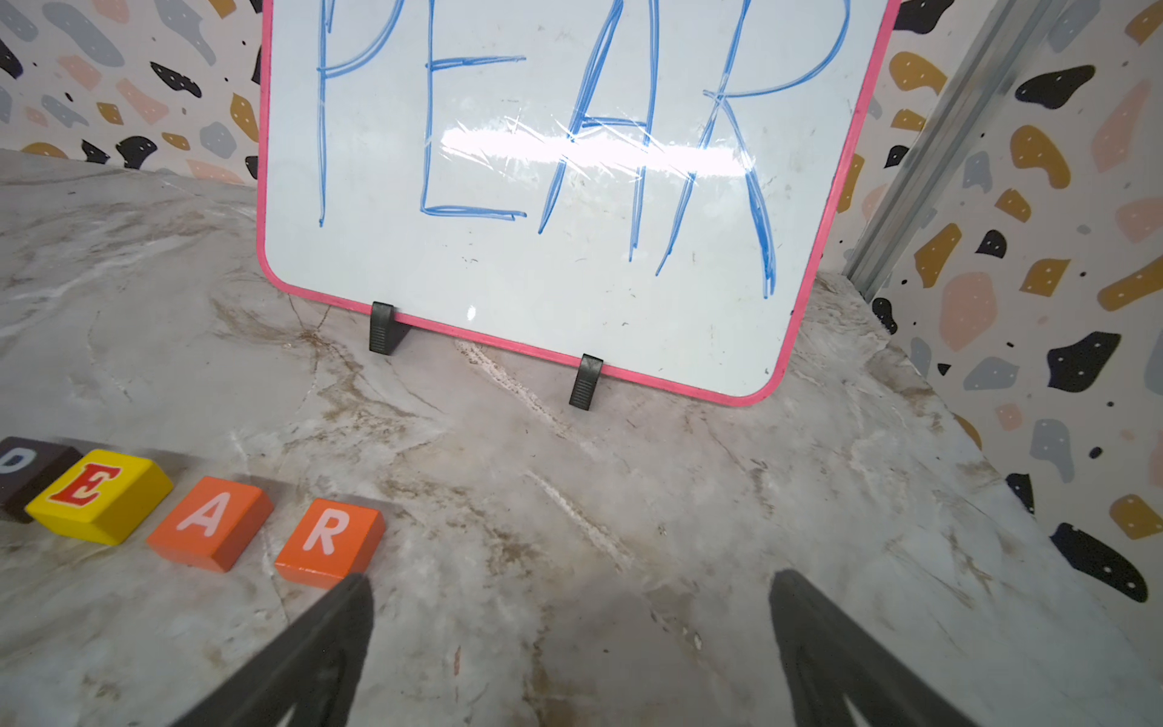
**So how far away from us is the block located at (208, 531) in this picture?**
170 mm

**Find the true width of the block located at (208, 531).**
33 mm

**From this vantage point, how far off is the whiteboard?**
241 mm

